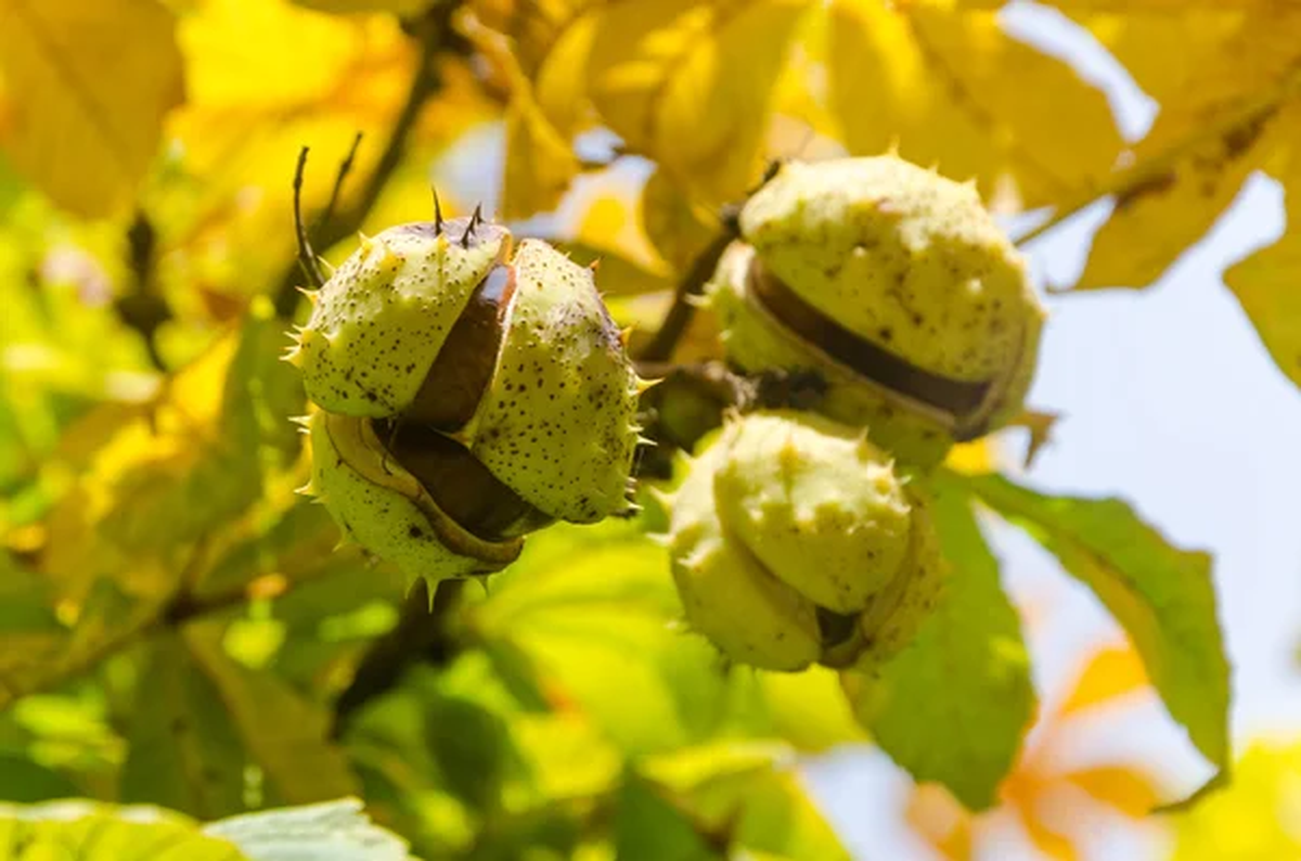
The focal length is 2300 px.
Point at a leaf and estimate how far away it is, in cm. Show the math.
Pixel: (957, 673)
Opposite edges: (948, 786), (965, 491)
Span in the image = sqrt((965 - 948)^2 + (786 - 491)^2) = 295 px
Physical span: about 4.9 cm
Depth = focal length * physical span / span in the image = 2300 * 4.9 / 295 = 38.2 cm
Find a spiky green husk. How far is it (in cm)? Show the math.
Pixel: (887, 291)
Opposite edges: (744, 209), (1031, 378)
Span in the image = sqrt((1031 - 744)^2 + (378 - 209)^2) = 333 px
Physical span: about 5.0 cm
Depth = focal length * physical span / span in the image = 2300 * 5.0 / 333 = 34.5 cm
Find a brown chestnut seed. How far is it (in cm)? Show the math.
Pixel: (868, 354)
Opposite edges: (746, 276), (981, 430)
Span in the image = sqrt((981 - 746)^2 + (430 - 276)^2) = 281 px
Physical span: about 4.2 cm
Depth = focal length * physical span / span in the image = 2300 * 4.2 / 281 = 34.4 cm
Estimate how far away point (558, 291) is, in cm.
29.7
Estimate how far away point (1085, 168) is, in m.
0.403
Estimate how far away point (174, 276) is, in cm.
51.5
